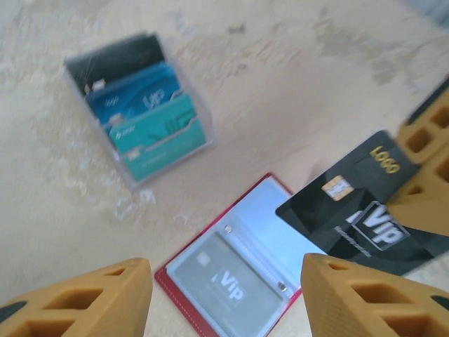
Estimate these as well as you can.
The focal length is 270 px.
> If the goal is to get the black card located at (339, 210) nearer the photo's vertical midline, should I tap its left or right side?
right
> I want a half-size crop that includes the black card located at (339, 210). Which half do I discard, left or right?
left
